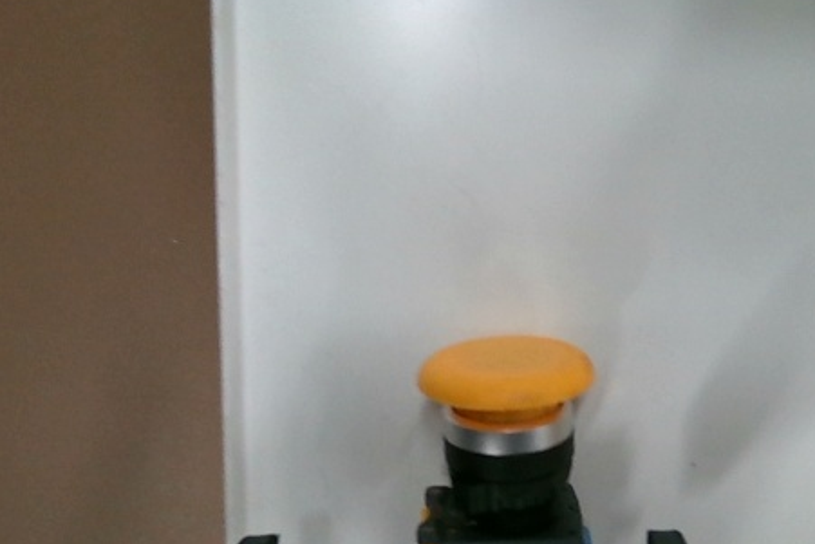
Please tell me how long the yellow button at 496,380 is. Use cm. 4.9
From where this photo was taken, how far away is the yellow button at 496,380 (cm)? 19.6
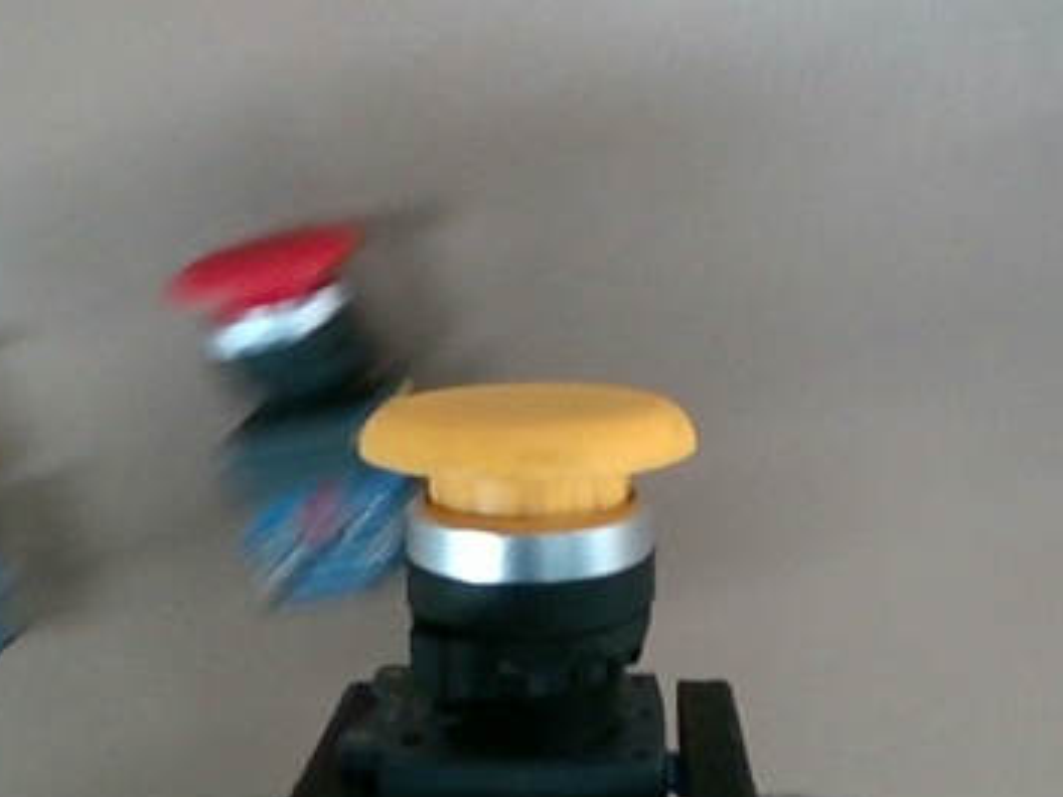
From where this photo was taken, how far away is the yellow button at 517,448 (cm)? 13.3
